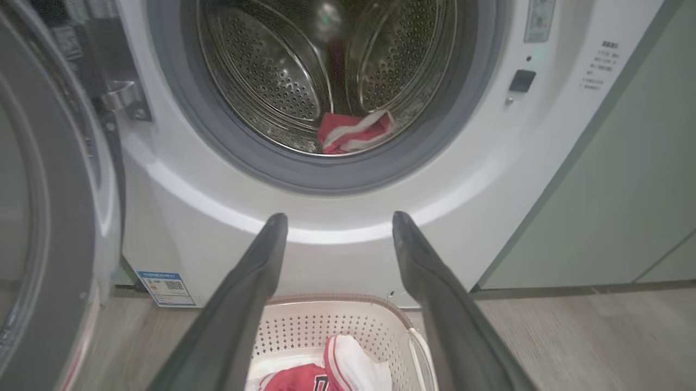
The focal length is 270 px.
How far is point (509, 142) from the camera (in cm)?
32.5
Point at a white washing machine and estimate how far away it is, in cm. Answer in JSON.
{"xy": [489, 74], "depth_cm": 27.8}
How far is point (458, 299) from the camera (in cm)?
6.5
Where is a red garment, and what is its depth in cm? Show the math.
Position in the image: (305, 378)
Endpoints: (266, 377), (328, 377)
Apparent span = 328 − 266 = 62 px
True span ≈ 9.6 cm
Distance = focal length × true span / apparent span = 270 × 9.6 / 62 = 41.8 cm
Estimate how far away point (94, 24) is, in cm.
21.5
